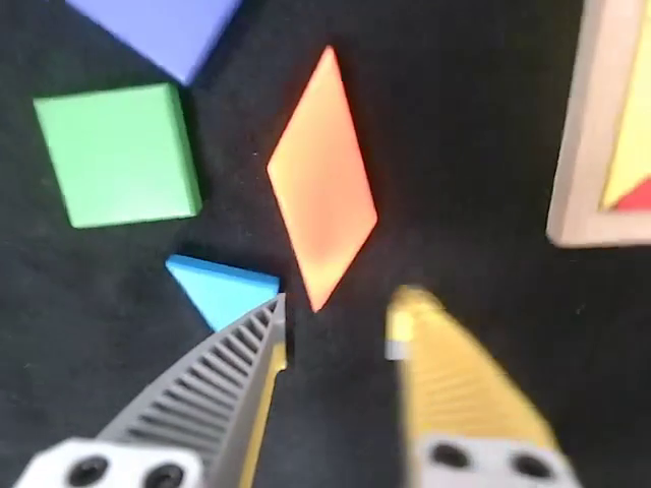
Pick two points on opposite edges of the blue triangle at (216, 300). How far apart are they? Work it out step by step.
Real span ≈ 2.0 cm
Edges: (211, 327), (224, 266)
Apparent span = sqrt((224 - 211)^2 + (327 - 266)^2) = 62 px
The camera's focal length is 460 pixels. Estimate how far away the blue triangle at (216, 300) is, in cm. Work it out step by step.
Depth = focal length * real span / apparent span = 460 * 2.0 / 62 = 14.8 cm
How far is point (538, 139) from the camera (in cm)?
12.9
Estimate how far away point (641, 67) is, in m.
0.115
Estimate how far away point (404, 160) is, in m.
0.131
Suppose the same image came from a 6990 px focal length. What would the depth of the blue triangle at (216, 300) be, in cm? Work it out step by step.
Depth = focal length * real span / apparent span = 6990 * 2.0 / 62 = 225.5 cm
